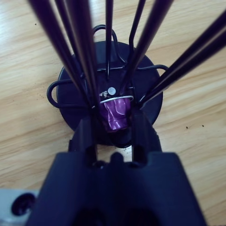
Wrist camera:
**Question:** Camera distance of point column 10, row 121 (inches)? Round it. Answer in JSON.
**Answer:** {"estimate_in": 6}

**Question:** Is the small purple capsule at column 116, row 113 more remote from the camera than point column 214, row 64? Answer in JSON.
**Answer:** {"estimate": false}

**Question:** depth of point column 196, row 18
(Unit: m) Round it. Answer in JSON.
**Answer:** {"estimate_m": 0.17}

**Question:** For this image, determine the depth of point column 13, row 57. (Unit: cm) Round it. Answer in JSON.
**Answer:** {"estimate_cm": 15}

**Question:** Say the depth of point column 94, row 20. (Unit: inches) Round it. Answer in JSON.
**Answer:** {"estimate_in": 7}

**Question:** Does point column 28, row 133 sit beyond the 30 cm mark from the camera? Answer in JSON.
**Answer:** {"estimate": false}

